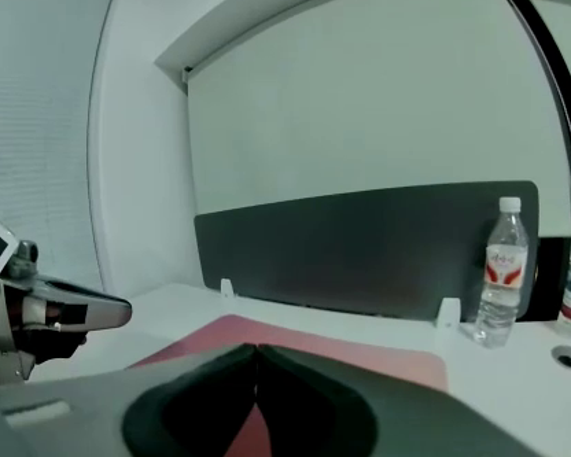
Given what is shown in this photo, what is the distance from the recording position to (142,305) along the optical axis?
0.53m

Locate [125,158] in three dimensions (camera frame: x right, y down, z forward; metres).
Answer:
(-0.590, -0.276, 0.623)

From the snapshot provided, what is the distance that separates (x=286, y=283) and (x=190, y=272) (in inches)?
22.72

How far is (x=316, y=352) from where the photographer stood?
1.016 feet

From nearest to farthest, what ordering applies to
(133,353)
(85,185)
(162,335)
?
(133,353), (162,335), (85,185)

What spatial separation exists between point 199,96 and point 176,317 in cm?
89.9

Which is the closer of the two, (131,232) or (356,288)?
(356,288)

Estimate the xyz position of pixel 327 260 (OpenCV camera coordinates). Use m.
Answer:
(0.087, 0.064, 0.422)

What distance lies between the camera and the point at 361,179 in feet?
1.81

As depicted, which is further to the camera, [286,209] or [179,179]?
[179,179]

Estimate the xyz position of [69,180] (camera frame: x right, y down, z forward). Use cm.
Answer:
(-70.2, -17.5, 46.1)

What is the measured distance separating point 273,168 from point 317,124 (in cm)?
19.4

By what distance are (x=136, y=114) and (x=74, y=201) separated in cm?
42.6

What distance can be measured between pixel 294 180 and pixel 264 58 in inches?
18.77

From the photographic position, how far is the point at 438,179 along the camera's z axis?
18.31 inches

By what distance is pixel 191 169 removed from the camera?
2.938 feet

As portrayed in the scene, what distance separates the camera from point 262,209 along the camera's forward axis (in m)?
0.48

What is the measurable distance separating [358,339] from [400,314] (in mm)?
103

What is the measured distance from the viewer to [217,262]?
581mm

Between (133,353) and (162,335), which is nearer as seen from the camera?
(133,353)

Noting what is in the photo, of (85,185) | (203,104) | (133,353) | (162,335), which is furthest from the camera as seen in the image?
(203,104)

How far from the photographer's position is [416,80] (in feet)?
1.48

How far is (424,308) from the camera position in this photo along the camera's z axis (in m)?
0.34
